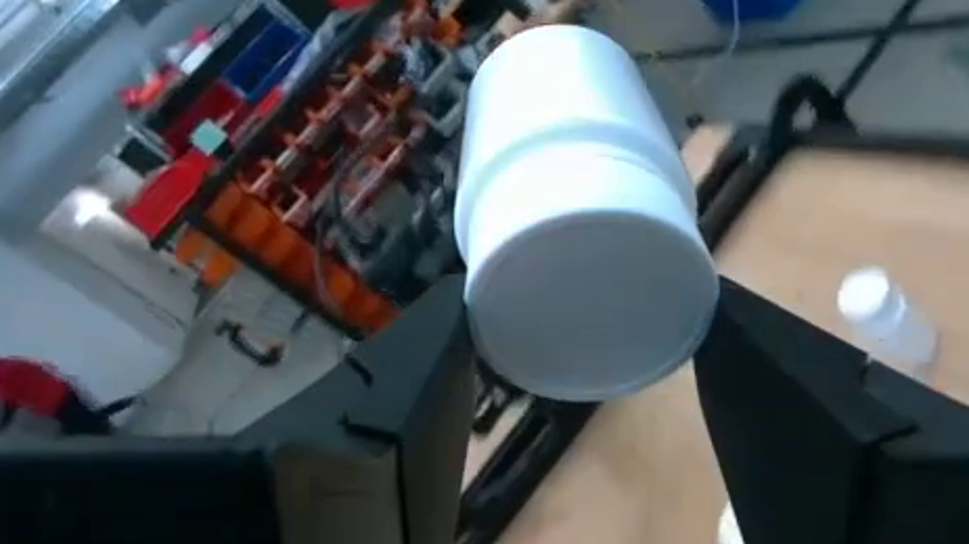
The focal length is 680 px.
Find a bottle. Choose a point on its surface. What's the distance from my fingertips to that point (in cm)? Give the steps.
Where the fingertips would meet: at (580, 300), depth ≈ 10.9 cm
Bottle: at (894, 329), depth ≈ 46.9 cm
Forward = object depth − fingertip depth = 46.9 − 10.9 = 36.0 cm
Right of the fingertips ≈ 25.5 cm
Down from the fingertips ≈ 8.3 cm
Total distance = √(forward² + right² + down²) = √(36.0² + 25.5² + 8.3²) = 44.9 cm
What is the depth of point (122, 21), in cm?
422.3
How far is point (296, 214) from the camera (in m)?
2.568
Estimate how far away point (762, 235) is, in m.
0.694
